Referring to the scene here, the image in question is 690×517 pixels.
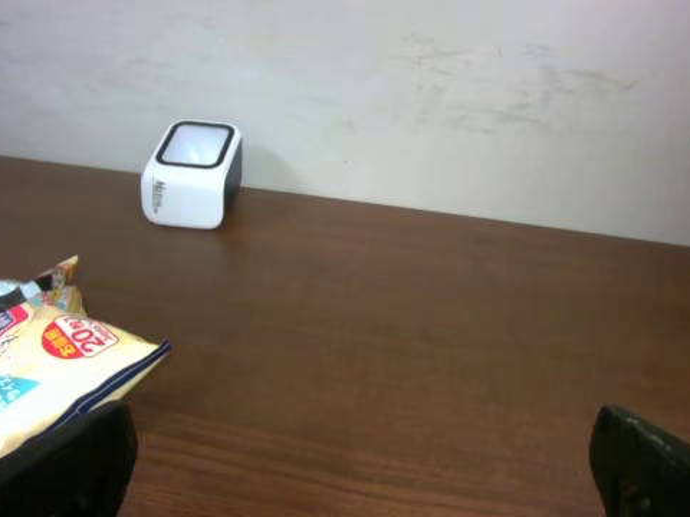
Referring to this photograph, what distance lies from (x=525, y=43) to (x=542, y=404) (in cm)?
40.0

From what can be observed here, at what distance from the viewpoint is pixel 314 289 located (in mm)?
443

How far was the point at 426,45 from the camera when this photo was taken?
21.00 inches

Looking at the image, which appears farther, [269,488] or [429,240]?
[429,240]

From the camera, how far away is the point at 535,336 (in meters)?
0.404

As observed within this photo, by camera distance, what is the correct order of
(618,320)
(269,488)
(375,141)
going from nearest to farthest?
(269,488) → (618,320) → (375,141)

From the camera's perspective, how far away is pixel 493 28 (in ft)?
1.691

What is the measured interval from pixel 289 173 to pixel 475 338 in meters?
0.353

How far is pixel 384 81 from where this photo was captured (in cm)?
56.0

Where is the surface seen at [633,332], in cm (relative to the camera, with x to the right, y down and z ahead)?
(26.9, 6.9, 42.3)

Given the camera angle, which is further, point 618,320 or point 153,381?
point 618,320

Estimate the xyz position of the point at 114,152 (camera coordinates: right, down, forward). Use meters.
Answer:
(-0.320, -0.147, 0.656)

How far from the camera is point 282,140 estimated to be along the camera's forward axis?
61.4cm

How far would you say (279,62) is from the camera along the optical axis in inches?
22.31

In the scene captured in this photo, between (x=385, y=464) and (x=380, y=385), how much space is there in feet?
0.217

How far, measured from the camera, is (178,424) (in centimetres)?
29.8

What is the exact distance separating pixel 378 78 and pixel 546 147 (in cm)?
22.6

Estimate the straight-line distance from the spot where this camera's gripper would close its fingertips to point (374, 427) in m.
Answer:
0.225

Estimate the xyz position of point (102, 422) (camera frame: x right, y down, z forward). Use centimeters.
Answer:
(-4.4, 3.0, 8.7)

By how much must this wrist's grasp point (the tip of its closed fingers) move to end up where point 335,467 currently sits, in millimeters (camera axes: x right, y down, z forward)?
(-8, 90, 184)

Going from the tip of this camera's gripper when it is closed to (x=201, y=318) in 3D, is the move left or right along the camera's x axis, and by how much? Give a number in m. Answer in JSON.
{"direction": "left", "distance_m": 0.122}

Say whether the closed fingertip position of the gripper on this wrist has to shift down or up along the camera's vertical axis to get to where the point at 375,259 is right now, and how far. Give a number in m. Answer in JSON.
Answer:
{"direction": "up", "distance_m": 0.034}

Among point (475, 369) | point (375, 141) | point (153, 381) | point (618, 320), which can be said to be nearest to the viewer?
point (153, 381)

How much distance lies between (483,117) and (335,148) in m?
0.190

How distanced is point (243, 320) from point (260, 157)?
0.303 m

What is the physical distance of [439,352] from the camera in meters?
0.377

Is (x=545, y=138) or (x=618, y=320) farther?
(x=545, y=138)
